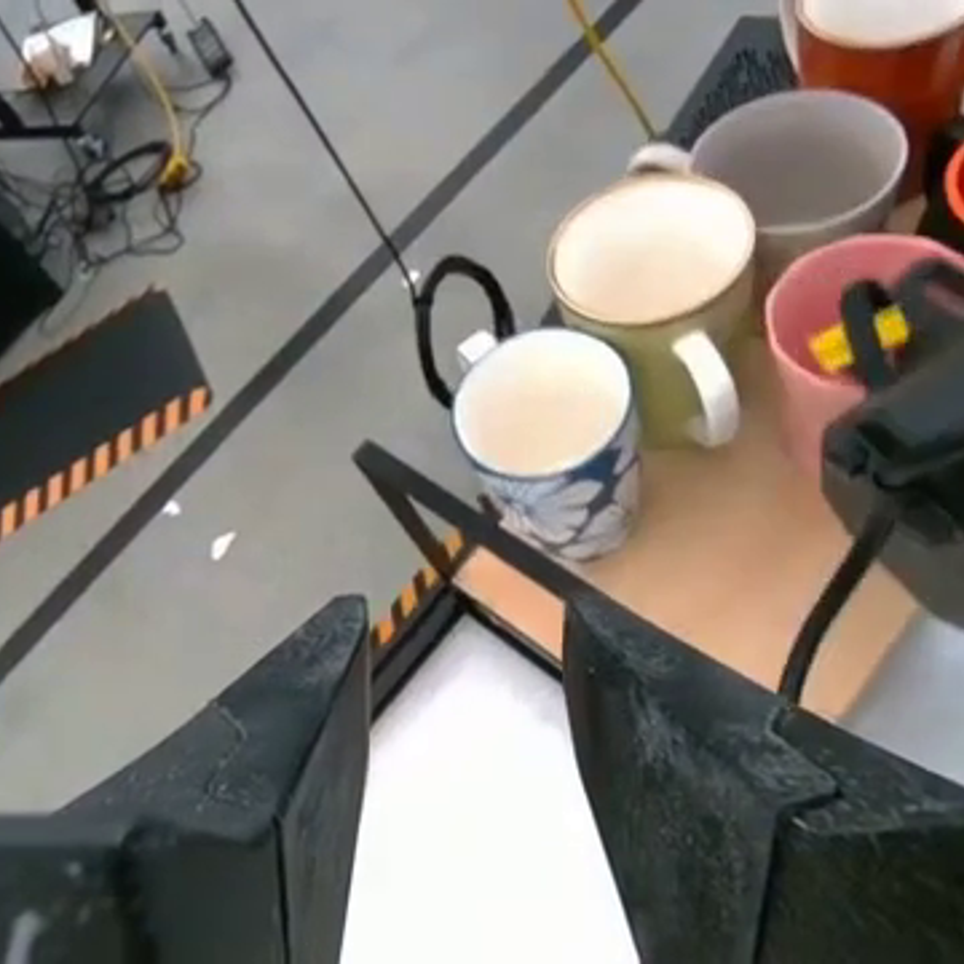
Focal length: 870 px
Operator: To crop this photo so the pink mug at (x=868, y=255) is cut out but the blue-flowered mug at (x=542, y=411) stays in, which side should be trimmed: right or left?
A: left
B: right
Robot: B
Operator: If a marble started at the pink mug at (x=868, y=255) and rolled straight toward the left edge of the photo, would it cross the photo's centre line?
A: yes
B: no
Robot: A
Operator: After spinning the image half a turn, is the cream mug at (x=649, y=255) on the left-hand side?
A: yes
B: no
Robot: A
Operator: With scissors working down from the picture's top, which of the blue-flowered mug at (x=542, y=411) or the pink mug at (x=868, y=255) do they reach first?
A: the blue-flowered mug
B: the pink mug
Robot: B
Operator: If this image were projected onto a see-through screen, is the cream mug at (x=649, y=255) on the left or right for viewers behind the screen?
A: right
B: left
Robot: B
